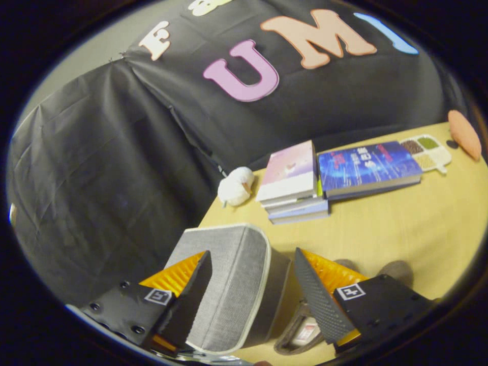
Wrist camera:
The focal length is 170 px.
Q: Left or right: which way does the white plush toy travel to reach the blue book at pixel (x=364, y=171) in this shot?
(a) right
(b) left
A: (a) right
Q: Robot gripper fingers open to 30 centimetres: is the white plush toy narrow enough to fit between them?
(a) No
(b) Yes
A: (b) Yes
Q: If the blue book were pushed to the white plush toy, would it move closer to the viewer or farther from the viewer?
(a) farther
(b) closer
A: (a) farther
